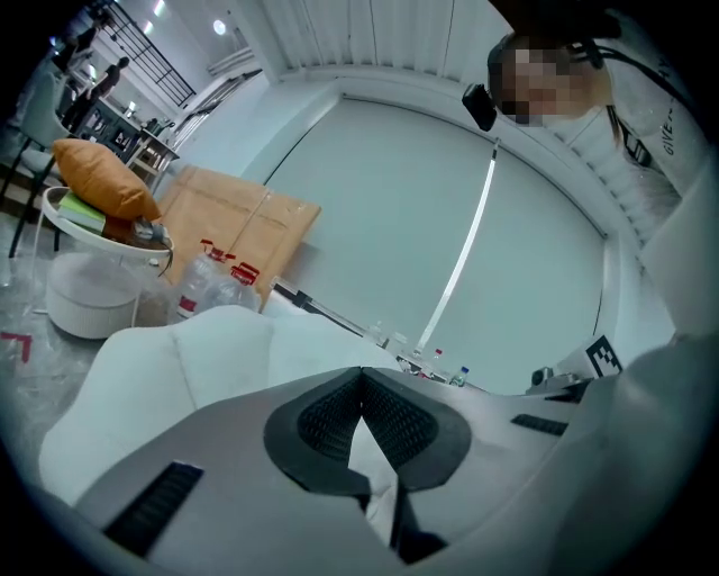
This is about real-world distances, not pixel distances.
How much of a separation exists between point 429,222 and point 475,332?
84.1cm

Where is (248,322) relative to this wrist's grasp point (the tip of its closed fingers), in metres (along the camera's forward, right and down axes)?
(0.287, -0.297, 0.044)

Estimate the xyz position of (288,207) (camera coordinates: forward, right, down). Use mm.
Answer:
(971, -444, -492)

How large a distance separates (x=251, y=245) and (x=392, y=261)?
0.926 m

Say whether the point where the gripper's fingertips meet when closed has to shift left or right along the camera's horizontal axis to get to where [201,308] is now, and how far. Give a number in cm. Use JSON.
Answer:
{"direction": "left", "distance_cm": 72.0}

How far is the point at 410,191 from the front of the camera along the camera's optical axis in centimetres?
117.8

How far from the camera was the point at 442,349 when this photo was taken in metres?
1.025

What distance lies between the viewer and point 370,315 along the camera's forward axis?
1103 millimetres

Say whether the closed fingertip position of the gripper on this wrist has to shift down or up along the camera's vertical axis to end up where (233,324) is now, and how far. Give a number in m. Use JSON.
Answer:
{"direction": "down", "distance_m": 0.043}

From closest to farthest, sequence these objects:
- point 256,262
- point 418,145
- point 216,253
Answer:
point 216,253 → point 256,262 → point 418,145

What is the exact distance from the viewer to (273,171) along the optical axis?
138.6 centimetres

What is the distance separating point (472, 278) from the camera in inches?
41.44

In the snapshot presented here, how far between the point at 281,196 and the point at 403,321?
3.797ft

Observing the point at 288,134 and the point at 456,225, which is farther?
the point at 288,134

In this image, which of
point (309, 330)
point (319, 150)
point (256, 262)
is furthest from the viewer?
point (319, 150)

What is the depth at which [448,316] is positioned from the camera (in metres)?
1.045

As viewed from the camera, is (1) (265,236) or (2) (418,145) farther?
(2) (418,145)

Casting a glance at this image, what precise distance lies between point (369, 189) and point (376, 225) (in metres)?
0.326

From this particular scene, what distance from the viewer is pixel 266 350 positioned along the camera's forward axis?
16.08 inches

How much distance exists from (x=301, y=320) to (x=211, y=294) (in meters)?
0.482

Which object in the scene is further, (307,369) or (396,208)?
(396,208)

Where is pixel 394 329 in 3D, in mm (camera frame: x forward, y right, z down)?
(1076, 237, 286)

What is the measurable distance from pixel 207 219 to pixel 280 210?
2.324 ft

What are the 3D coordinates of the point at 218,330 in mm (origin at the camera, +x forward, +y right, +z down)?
(323, -326, 104)

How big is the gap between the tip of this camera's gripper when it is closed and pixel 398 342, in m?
0.845

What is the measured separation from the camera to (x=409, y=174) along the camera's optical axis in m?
1.198

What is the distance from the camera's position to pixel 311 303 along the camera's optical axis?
1185mm
